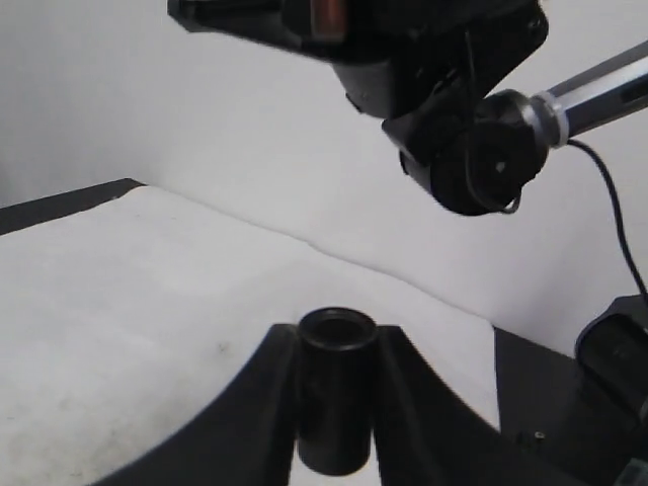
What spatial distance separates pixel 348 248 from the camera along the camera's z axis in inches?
30.52

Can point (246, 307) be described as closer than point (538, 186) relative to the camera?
Yes

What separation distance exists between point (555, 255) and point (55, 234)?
0.65 meters

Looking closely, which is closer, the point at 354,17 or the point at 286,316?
the point at 354,17

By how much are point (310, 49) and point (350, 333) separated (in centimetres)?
13.5

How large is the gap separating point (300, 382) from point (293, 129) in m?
0.65

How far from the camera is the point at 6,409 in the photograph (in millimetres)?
363

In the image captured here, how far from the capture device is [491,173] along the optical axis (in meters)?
0.30

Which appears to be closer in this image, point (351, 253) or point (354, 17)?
point (354, 17)

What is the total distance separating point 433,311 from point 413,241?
105 millimetres

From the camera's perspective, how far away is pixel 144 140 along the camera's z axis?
32.26 inches

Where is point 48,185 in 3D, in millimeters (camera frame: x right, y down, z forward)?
(-501, -64, 913)

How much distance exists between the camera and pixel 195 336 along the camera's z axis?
1.663ft

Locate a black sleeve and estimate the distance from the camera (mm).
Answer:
[335,391], 105 mm

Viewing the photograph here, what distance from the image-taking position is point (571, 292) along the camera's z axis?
0.70 meters

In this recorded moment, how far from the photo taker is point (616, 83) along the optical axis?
313mm

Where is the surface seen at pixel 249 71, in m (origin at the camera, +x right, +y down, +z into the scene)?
(-0.108, -0.216, 0.721)

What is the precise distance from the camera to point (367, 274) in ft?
2.49
